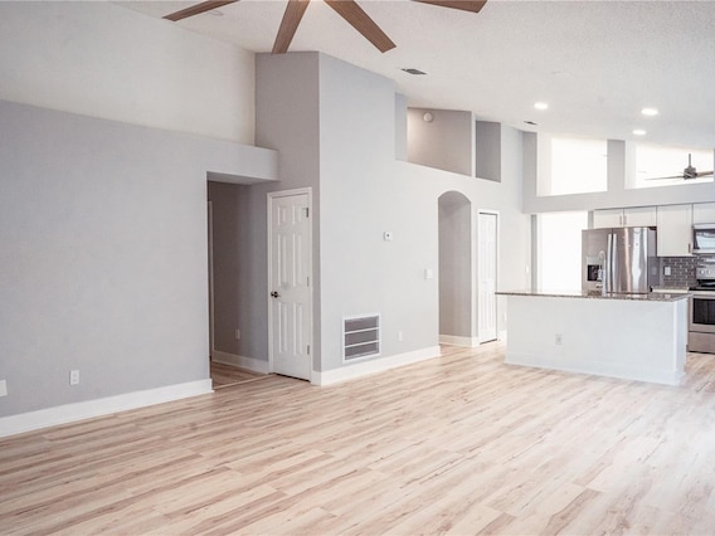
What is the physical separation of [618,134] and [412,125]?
9.96 feet

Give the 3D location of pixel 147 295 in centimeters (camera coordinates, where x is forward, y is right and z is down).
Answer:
(479, -195, 25)

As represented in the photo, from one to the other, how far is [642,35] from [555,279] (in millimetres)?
6631

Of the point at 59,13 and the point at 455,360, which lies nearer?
the point at 59,13

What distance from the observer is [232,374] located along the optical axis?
19.9ft

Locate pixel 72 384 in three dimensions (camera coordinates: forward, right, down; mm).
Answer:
(4289, -2379, 971)

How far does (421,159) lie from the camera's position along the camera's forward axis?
8346mm

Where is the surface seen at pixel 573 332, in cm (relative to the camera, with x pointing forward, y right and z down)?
(612, 254, 76)

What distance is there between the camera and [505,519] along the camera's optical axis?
2.65 metres

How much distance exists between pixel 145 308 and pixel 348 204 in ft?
7.91

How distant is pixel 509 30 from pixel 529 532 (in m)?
3.58

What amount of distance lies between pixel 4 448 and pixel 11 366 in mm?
619

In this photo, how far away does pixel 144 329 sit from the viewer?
4770 mm

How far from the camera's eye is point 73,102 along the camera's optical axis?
177 inches

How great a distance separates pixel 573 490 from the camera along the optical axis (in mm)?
2981

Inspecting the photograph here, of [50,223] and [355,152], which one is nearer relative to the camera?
[50,223]

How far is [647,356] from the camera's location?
559cm

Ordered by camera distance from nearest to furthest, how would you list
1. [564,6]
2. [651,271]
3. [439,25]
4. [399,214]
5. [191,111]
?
[564,6] < [439,25] < [191,111] < [399,214] < [651,271]

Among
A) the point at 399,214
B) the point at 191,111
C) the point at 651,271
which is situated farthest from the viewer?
the point at 651,271

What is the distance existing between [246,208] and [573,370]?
4339 millimetres

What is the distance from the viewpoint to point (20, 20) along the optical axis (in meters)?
4.16

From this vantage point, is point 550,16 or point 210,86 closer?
point 550,16

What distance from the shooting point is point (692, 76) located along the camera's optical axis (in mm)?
4548
